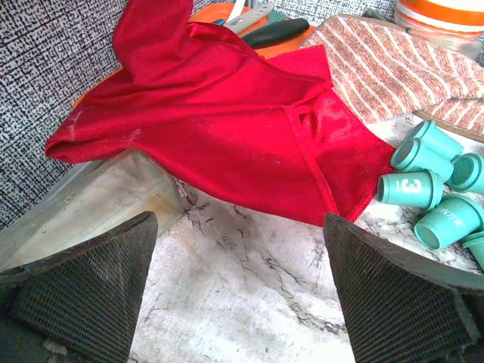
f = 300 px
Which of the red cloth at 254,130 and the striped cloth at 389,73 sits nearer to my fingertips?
Between the red cloth at 254,130 and the striped cloth at 389,73, the closer to the fingers is the red cloth.
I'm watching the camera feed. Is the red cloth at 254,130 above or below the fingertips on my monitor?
In the image, the red cloth at 254,130 is above the fingertips.
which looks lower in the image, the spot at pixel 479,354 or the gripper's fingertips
In the image, the spot at pixel 479,354 appears lower than the gripper's fingertips.
